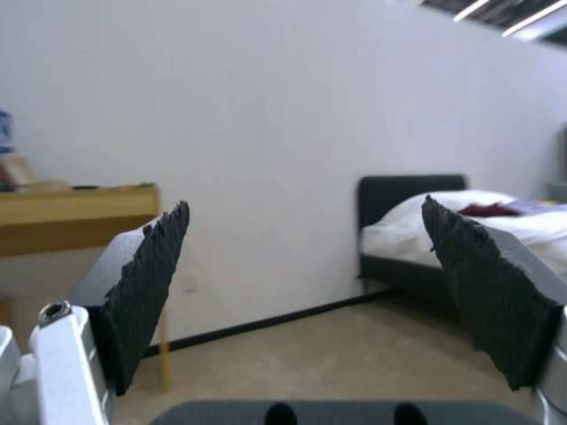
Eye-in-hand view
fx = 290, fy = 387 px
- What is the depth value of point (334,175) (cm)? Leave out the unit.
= 238.0
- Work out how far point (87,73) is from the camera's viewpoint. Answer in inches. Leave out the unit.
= 67.4
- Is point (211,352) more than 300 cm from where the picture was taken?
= Nope
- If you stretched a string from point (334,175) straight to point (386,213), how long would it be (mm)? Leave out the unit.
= 572
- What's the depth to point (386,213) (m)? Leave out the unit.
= 2.551
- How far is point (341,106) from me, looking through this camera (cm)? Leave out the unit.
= 241.2
